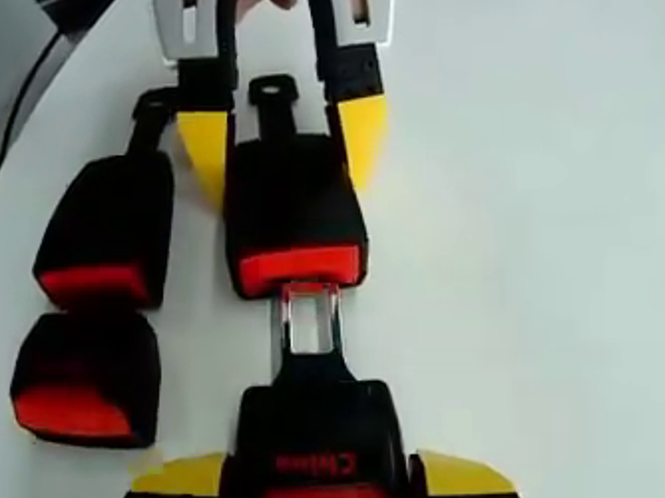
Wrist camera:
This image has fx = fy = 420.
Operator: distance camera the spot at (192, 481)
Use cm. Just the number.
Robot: 8.4
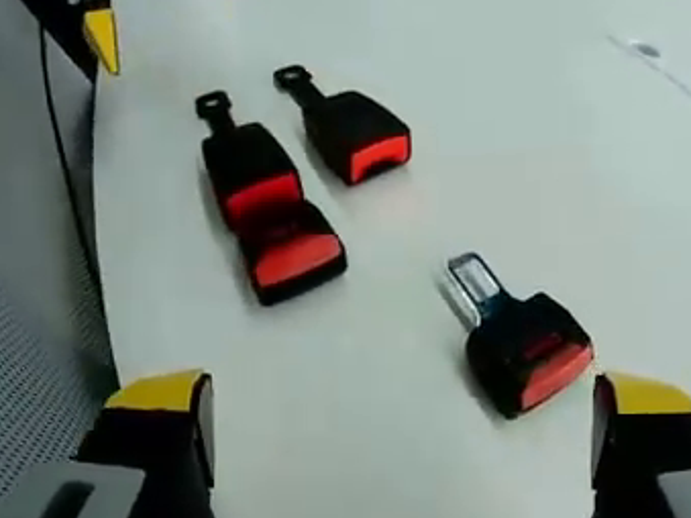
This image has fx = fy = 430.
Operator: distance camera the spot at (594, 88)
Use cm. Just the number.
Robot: 35.5
